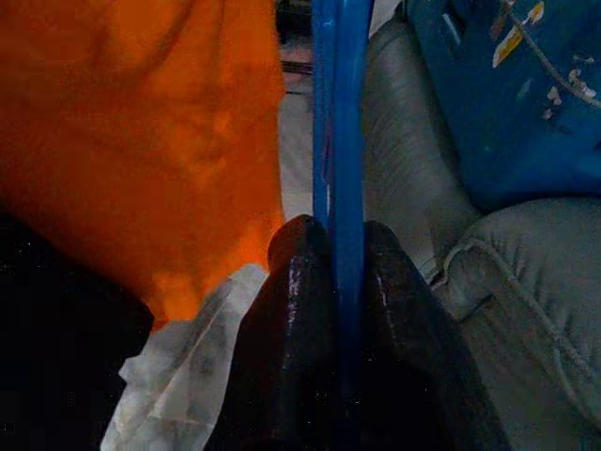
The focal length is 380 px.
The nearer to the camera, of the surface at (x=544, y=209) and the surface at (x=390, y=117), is the surface at (x=544, y=209).
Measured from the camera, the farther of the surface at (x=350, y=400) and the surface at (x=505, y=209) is the surface at (x=505, y=209).
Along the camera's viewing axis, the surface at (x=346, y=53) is 7.1 centimetres out.
